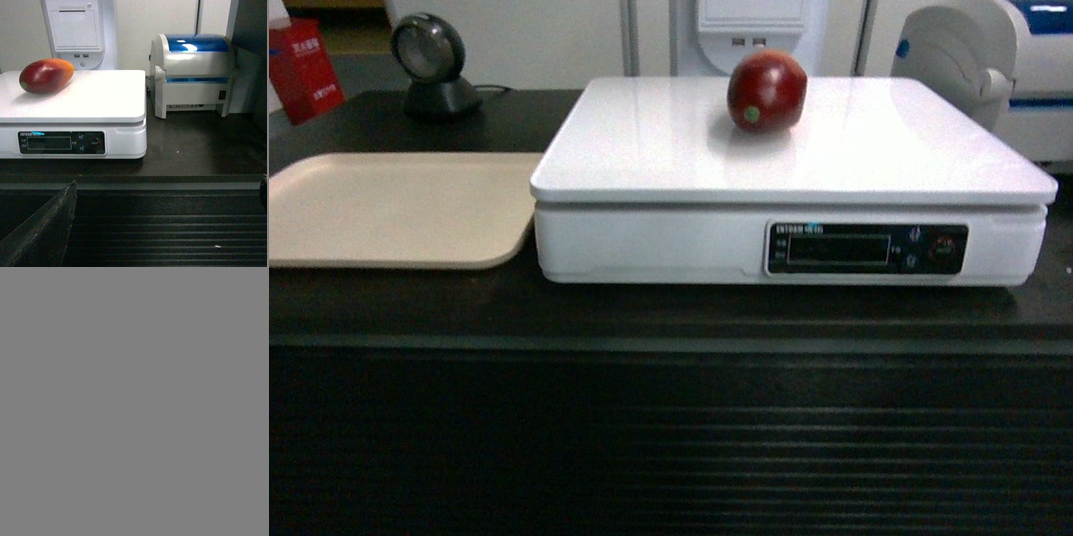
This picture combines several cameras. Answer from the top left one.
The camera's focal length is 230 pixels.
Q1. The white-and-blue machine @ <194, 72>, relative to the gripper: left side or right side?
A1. Easy: right.

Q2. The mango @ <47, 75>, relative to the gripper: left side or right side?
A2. Easy: left.

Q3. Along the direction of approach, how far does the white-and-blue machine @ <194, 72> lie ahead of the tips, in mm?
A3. 403 millimetres ahead.

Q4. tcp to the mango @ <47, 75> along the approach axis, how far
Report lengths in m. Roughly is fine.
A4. Approximately 0.31 metres.

